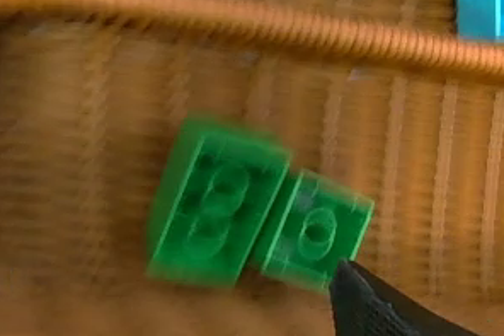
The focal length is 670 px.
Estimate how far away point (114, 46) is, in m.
0.206
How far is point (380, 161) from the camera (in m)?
0.242
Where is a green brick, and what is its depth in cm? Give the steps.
Pixel: (223, 176)
Edge pixels: (158, 187), (263, 226)
Size in the image = sqrt((263 - 158)**2 + (226 - 187)**2) = 112 px
Physical size ~ 3.4 cm
Distance from the camera = focal length * physical size / size in the image = 670 * 3.4 / 112 = 20.3 cm
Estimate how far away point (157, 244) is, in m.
0.196
